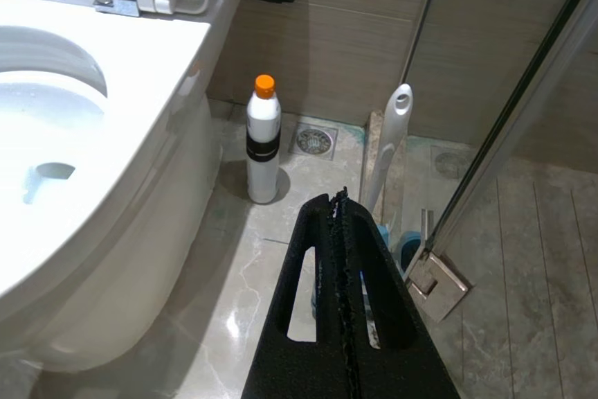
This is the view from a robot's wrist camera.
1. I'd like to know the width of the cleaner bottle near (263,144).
~5.9 centimetres
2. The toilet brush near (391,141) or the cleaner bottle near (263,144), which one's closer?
the toilet brush
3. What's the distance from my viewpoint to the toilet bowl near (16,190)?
~61.7 centimetres
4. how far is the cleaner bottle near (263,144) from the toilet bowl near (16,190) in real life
~38.6 centimetres
